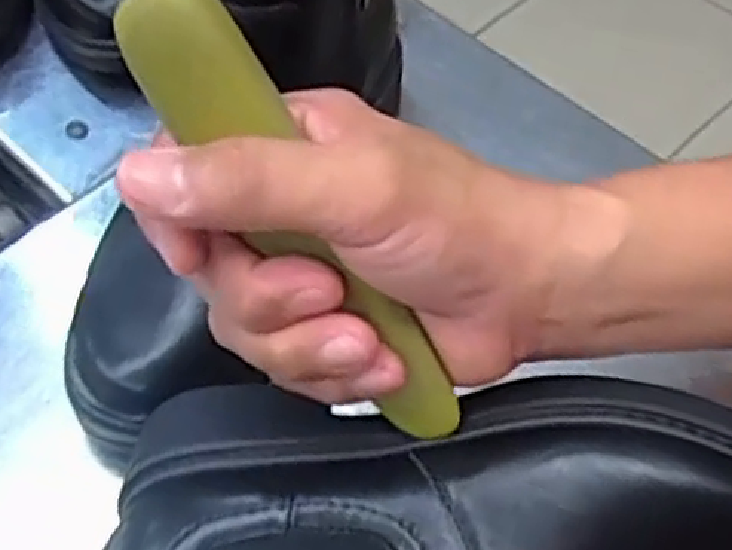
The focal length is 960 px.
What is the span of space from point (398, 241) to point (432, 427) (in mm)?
78

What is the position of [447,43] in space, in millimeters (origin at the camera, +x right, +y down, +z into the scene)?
(44, -126, 523)

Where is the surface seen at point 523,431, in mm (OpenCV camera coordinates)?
(50, 50, 306)

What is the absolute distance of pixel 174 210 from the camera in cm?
25.4

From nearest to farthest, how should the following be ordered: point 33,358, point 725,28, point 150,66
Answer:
1. point 150,66
2. point 33,358
3. point 725,28

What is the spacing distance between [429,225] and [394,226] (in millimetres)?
10

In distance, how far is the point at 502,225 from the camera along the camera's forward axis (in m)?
0.270

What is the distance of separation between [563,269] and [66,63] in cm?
34.3

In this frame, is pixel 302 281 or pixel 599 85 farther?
pixel 599 85

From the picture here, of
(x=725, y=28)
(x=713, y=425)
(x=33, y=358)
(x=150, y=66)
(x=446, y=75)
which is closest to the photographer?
(x=150, y=66)

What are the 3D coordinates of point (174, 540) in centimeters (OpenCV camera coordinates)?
(-5.9, 8.2, 29.6)

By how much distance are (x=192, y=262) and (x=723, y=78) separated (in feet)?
5.386

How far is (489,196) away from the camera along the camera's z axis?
0.893 ft

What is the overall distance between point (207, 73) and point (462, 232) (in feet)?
0.270

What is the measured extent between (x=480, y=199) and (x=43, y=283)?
0.776 ft

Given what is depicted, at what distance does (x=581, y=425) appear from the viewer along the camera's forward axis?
305mm

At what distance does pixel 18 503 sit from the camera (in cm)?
37.9

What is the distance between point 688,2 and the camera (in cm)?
173.9

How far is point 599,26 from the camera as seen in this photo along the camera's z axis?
5.704 ft

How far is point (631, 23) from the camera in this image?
173.9cm

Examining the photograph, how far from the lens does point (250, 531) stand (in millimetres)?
293

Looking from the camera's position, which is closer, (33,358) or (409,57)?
(33,358)
